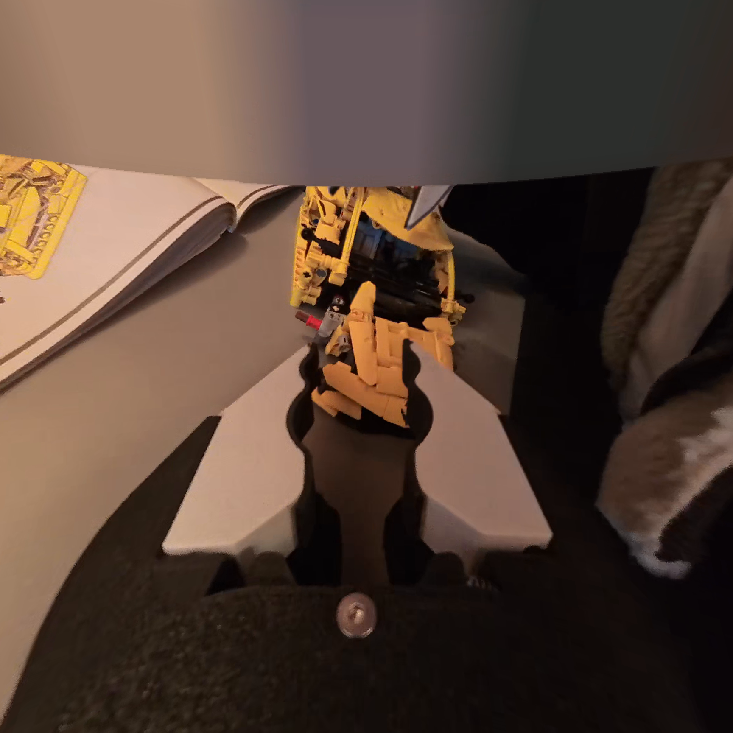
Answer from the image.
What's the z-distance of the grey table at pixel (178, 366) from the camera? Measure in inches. 6.7 inches
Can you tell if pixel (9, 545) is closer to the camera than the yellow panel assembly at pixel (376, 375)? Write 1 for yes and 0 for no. 1
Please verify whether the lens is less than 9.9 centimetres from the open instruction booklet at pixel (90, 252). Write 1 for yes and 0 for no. 0
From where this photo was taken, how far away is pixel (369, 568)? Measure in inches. 6.0 inches
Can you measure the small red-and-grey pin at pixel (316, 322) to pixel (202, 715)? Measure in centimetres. 18.1 centimetres
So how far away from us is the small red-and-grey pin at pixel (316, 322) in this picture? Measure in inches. 8.1 inches
